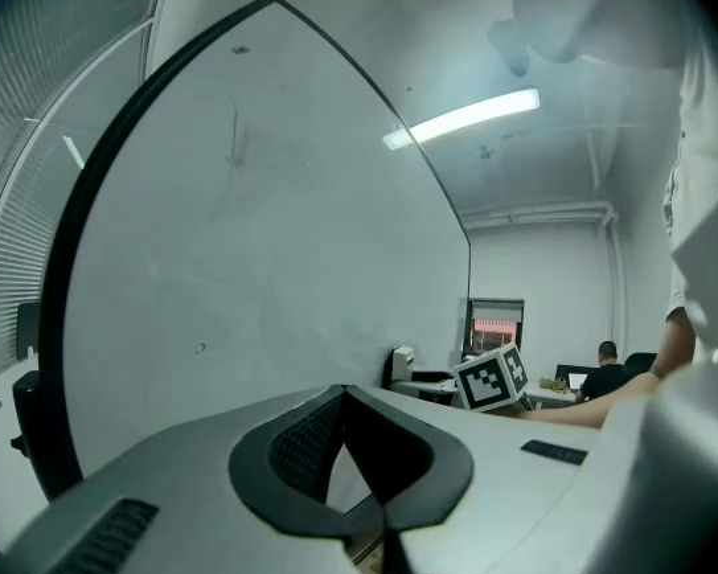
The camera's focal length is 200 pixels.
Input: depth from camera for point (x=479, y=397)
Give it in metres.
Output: 0.204 m.
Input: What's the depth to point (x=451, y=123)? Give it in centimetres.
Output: 131.6 cm.
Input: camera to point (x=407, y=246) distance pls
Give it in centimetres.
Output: 39.3 cm.
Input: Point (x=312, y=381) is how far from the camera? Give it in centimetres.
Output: 21.0 cm.
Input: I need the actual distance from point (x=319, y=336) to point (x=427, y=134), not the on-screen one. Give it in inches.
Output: 78.5 in.
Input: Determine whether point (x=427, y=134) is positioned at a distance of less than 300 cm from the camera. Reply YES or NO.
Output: YES.
